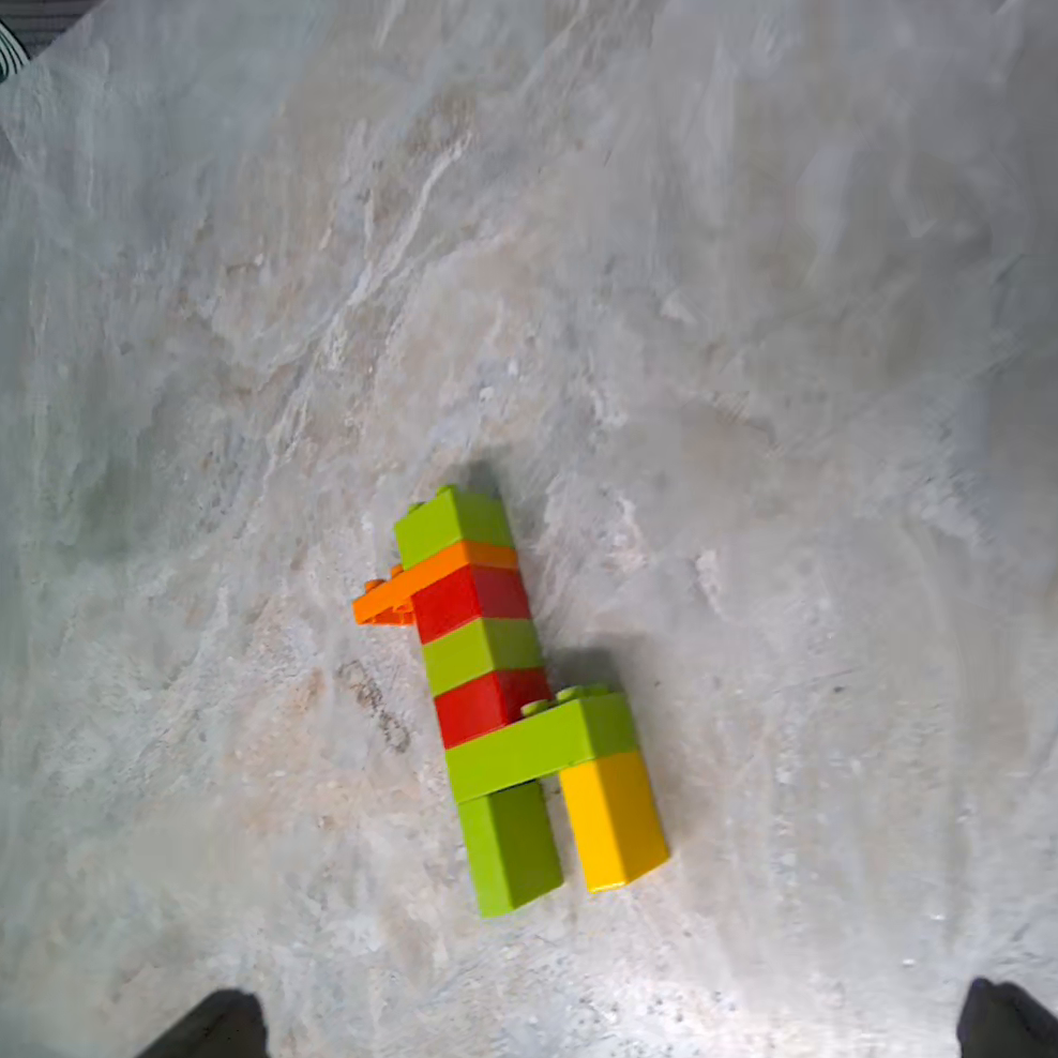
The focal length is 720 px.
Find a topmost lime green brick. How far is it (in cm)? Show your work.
Location: (461, 517)
Opposite edges: (395, 534), (503, 511)
Size in pixels = √((503 − 395)² + (534 − 511)²) = 110 px
Actual size ≈ 4.2 cm
Distance = focal length × actual size ÷ size in pixels = 720 × 4.2 ÷ 110 = 27.5 cm
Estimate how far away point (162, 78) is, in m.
0.411
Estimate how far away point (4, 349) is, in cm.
52.3
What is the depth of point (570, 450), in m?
0.272
